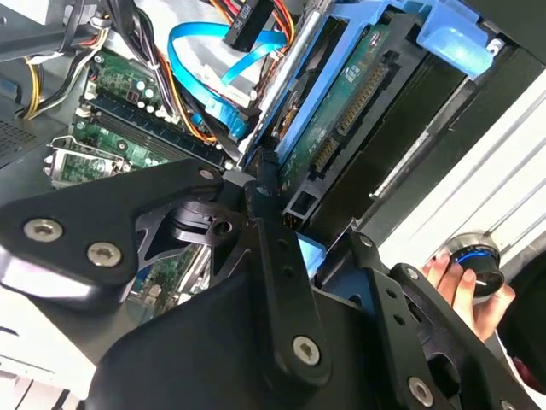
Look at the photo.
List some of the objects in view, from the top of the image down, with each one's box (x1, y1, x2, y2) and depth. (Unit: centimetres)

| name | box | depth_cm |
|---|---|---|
| black cable connector | [224, 0, 274, 52] | 14.2 |
| green motherboard | [90, 51, 162, 109] | 32.0 |
| black RAM slot | [87, 94, 229, 168] | 32.4 |
| black RAM slot | [92, 111, 189, 161] | 32.5 |
| green motherboard | [52, 119, 170, 186] | 35.1 |
| green motherboard | [130, 244, 202, 316] | 43.4 |

